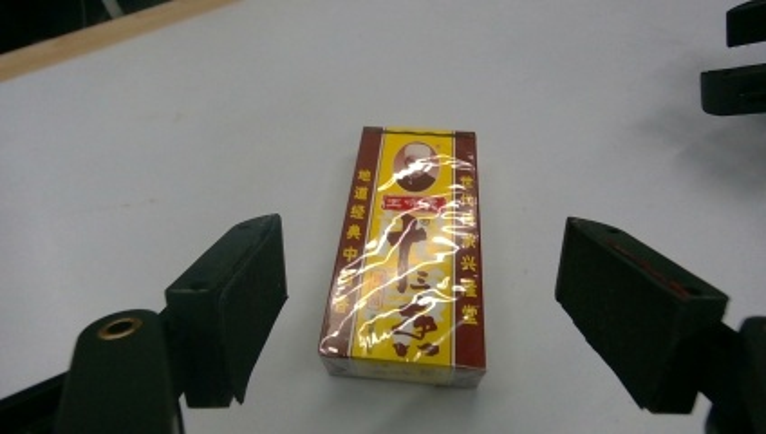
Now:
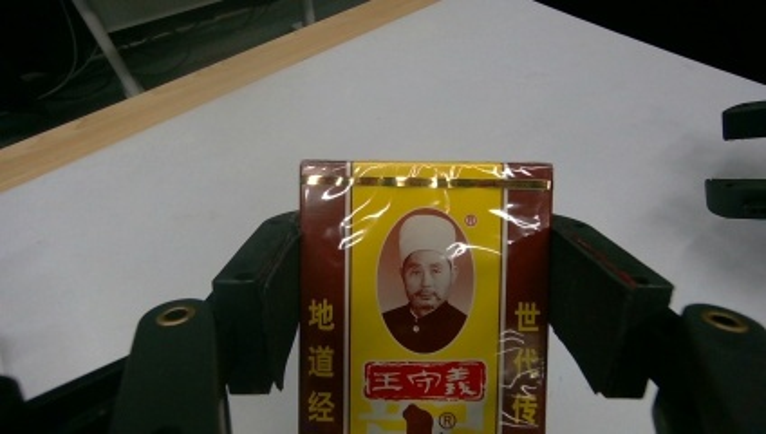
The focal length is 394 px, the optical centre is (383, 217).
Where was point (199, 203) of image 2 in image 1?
[167, 107]
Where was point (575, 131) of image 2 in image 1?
[567, 49]
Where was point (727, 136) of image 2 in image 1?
[731, 42]
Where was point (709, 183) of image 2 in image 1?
[704, 76]
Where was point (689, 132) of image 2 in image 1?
[691, 52]
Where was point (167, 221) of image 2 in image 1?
[132, 122]
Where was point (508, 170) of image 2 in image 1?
moved
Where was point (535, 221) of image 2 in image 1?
moved
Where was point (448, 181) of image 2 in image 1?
moved
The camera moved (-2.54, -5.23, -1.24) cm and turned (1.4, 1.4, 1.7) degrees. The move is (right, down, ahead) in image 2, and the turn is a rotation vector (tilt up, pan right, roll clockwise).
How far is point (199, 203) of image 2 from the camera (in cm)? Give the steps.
Same point in image 1: (167, 107)
Lens distortion: small
With the camera's turn undone = (167, 107) rotated by (-1.4, -1.4, -1.7) degrees = (153, 122)
Disparity in y = 122 - 203 = -81 px
Pixels from centre = 122 - 217 = -95 px
Depth = (focal length × move down - pixels from centre × move ahead) / disparity = (394 × (-5.23) - (-95) × (-1.24)) / (-81) = (-2060.62 - 117.8) / (-81) = -2178.42 / (-81) = 26.9 cm
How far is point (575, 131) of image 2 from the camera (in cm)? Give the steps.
Same point in image 1: (567, 49)
Lens distortion: small
With the camera's turn undone = (567, 49) rotated by (-1.4, -1.4, -1.7) degrees = (549, 57)
Disparity in y = 57 - 131 = -74 px
Pixels from centre = 57 - 217 = -160 px
Depth = (focal length × move down - pixels from centre × move ahead) / disparity = (394 × (-5.23) - (-160) × (-1.24)) / (-74) = (-2060.62 - 198.4) / (-74) = -2259.02 / (-74) = 30.5 cm
